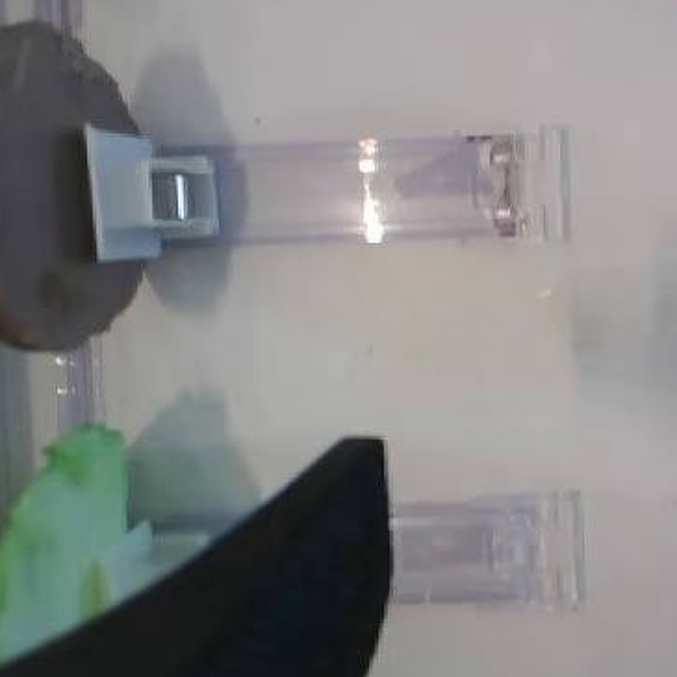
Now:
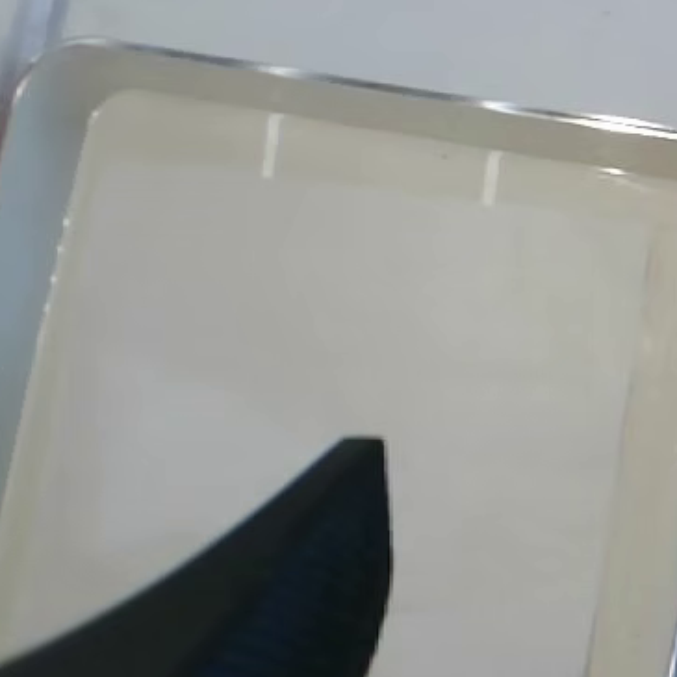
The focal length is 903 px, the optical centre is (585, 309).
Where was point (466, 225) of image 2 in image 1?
out of view
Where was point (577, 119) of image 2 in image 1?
out of view
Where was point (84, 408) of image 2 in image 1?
out of view
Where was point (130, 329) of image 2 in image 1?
out of view
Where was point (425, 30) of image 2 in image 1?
out of view
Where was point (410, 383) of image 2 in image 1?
out of view
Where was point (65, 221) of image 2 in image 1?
out of view
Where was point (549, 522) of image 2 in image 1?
out of view
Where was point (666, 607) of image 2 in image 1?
out of view
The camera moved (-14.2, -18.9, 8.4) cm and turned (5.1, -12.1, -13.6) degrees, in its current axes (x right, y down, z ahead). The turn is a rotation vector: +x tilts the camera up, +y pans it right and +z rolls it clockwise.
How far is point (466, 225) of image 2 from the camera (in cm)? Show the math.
Same point in image 1: out of view, so can't triangulate
Depth by eye ≈ 28.8 cm
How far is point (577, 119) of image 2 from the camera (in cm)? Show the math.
Same point in image 1: out of view, so can't triangulate
Depth by eye ≈ 26.1 cm
